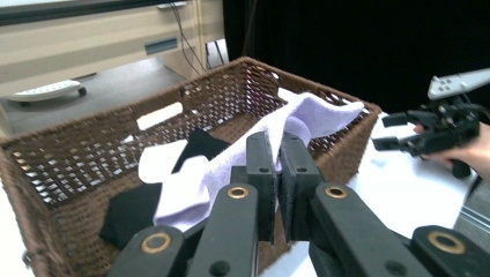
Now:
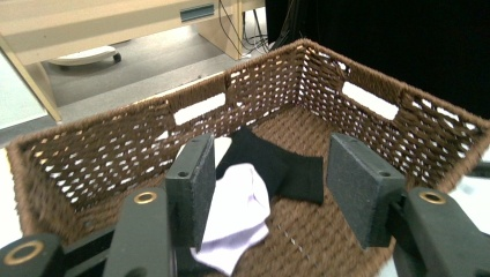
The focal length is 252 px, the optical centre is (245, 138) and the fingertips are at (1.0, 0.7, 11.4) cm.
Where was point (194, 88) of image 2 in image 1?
[153, 97]
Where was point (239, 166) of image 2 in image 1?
[194, 158]
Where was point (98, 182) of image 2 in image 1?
[69, 183]
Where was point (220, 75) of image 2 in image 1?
[174, 87]
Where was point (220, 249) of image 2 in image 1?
[180, 223]
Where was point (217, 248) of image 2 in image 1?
[177, 222]
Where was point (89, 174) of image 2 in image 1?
[62, 175]
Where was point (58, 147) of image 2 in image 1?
[35, 147]
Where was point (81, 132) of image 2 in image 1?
[55, 134]
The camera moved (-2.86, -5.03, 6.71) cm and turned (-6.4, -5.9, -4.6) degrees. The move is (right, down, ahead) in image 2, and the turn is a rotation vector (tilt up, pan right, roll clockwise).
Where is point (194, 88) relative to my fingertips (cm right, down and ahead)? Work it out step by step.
In image 1: (153, 97)
Lens distortion: small
Corrected for the turn = (153, 97) rotated by (6.4, 5.9, 4.6) degrees = (184, 63)
Disparity in y = 63 - 88 = -25 px
Pixels from centre = 63 - 138 = -75 px
Depth = (focal length * move down - pixels from centre * move ahead) / disparity = (252 * (-5.03) - (-75) * 6.71) / (-25) = (-1267.56 - (-503.25)) / (-25) = -764.31 / (-25) = 30.6 cm
Right of the camera = (x - centre x) * depth / focal length = (194 - 245) * 30.6 / 252 = -6.2 cm
Down from the camera = (y - centre y) * depth / focal length = (88 - 138) * 30.6 / 252 = -6.1 cm
Offset = (right, down, depth) - fingertips = (-6.2, -6.1, 30.6) - (1.0, 0.7, 11.4) = (-7.2, -6.8, 19.2) cm
Between the fingers? no
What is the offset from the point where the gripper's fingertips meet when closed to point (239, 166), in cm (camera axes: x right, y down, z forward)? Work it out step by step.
In image 1: (194, 158)
Lens distortion: small
Corrected for the turn = (194, 158) rotated by (6.4, 5.9, 4.6) degrees = (220, 127)
Disparity in y = 127 - 166 = -39 px
Pixels from centre = 127 - 138 = -11 px
Depth = (focal length * move down - pixels from centre * move ahead) / disparity = (252 * (-5.03) - (-11) * 6.71) / (-39) = (-1267.56 - (-73.81)) / (-39) = -1193.75 / (-39) = 30.6 cm
Right of the camera = (x - centre x) * depth / focal length = (239 - 245) * 30.6 / 252 = -0.7 cm
Down from the camera = (y - centre y) * depth / focal length = (166 - 138) * 30.6 / 252 = 3.4 cm
Offset = (right, down, depth) - fingertips = (-0.7, 3.4, 30.6) - (1.0, 0.7, 11.4) = (-1.7, 2.7, 19.2) cm
Between the fingers? no
